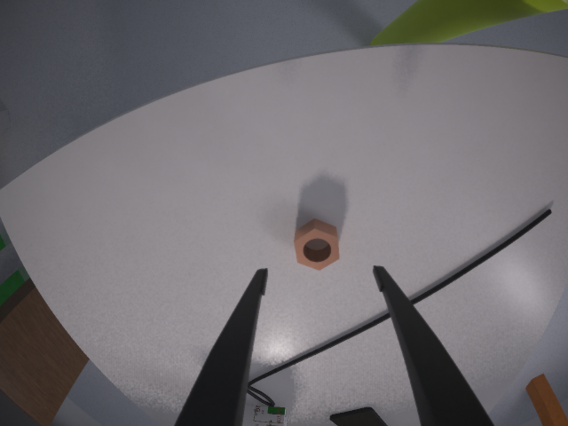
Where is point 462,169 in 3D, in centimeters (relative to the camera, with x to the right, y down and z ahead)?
(13.8, -3.3, 17.4)

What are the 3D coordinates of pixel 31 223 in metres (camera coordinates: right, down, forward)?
(-0.334, 0.013, 0.245)

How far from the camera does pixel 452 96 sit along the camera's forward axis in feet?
0.502

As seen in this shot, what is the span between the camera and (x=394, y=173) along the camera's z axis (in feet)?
0.598

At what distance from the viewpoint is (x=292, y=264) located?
0.731 feet

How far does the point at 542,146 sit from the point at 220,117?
27.3 centimetres

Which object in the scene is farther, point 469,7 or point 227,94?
point 469,7

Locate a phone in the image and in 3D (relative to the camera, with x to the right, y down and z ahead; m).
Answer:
(358,418), at (0.115, 0.334, 0.335)

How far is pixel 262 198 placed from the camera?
20.0 cm

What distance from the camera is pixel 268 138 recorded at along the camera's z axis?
0.181 metres

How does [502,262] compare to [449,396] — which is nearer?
[449,396]

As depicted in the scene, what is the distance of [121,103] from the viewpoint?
0.792m

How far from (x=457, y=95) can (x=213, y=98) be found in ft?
0.573

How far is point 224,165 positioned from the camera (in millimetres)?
192

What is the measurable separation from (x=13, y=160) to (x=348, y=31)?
1727 mm

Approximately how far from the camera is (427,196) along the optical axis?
186mm

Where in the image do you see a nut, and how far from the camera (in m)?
(320, 255), 0.207 m

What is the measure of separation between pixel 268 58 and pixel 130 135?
65.5 cm

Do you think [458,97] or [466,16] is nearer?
[458,97]
